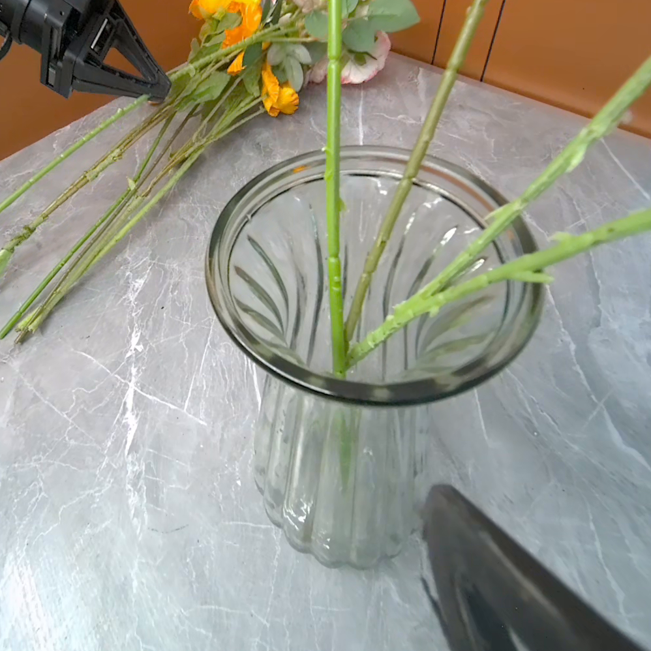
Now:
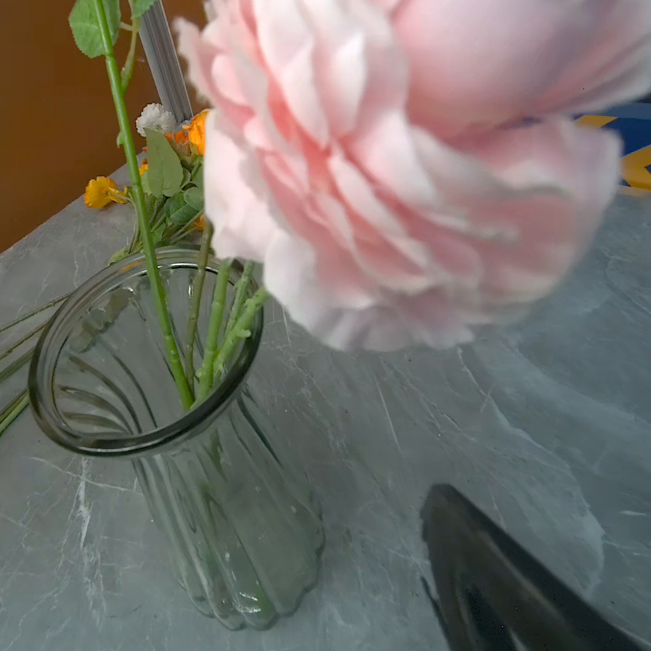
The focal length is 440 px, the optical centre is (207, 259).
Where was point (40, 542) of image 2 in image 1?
[84, 439]
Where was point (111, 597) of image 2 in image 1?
[153, 511]
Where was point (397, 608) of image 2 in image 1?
hidden
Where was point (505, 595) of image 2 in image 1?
on the gripper
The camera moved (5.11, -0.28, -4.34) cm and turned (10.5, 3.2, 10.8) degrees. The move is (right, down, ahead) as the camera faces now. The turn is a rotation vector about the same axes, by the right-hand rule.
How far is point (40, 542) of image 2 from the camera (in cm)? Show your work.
Same point in image 1: (84, 439)
Lens distortion: small, but non-square pixels can throw off triangulation
Depth by eye ≈ 35.3 cm
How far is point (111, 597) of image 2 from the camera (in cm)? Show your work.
Same point in image 1: (153, 511)
Lens distortion: small, but non-square pixels can throw off triangulation
Depth by eye ≈ 31.2 cm
